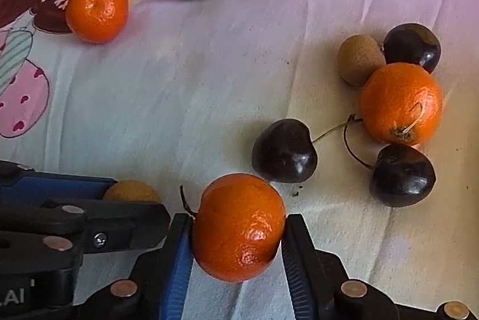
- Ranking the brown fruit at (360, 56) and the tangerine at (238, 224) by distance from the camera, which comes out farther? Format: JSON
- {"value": "brown fruit"}
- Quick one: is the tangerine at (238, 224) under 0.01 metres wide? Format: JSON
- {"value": false}
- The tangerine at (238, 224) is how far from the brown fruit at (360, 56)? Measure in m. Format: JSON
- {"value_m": 0.099}
